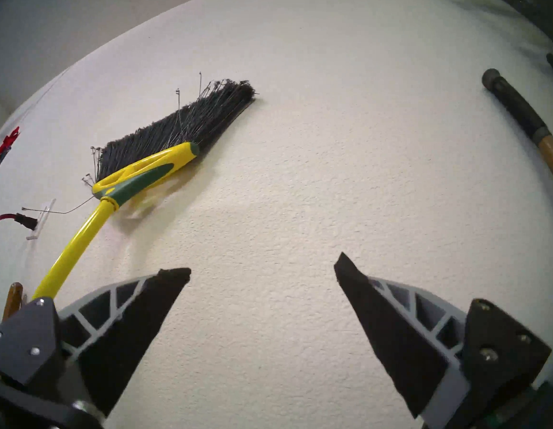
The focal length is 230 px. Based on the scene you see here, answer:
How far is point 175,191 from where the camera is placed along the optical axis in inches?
15.50

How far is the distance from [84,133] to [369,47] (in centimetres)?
88.8

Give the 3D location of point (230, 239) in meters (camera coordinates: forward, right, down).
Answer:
(0.317, -0.062, 0.034)

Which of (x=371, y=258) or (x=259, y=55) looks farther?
(x=259, y=55)

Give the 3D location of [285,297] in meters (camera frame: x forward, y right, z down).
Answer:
(0.261, 0.011, 0.094)

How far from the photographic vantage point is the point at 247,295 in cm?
27.2

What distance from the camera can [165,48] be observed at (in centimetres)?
90.3

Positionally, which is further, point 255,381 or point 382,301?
point 255,381

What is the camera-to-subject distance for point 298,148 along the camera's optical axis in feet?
1.227

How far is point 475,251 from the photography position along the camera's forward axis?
0.234 metres

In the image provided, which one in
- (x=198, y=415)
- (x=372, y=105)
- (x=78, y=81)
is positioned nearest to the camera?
(x=198, y=415)

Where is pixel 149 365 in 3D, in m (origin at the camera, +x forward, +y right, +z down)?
(0.251, -0.152, 0.185)

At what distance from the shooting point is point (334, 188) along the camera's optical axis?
1.050 feet

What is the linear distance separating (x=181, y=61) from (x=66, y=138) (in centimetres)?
51.1

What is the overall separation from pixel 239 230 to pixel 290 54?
49.8 cm

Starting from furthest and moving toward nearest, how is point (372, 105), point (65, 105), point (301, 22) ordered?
point (65, 105) → point (301, 22) → point (372, 105)

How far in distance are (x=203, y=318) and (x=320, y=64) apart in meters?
0.551

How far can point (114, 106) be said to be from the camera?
0.699 m

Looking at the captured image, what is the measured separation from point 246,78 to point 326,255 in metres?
0.486

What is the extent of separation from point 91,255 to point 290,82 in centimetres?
52.1

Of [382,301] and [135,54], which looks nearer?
[382,301]

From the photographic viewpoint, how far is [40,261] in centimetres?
40.0

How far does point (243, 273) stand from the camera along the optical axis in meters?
0.287
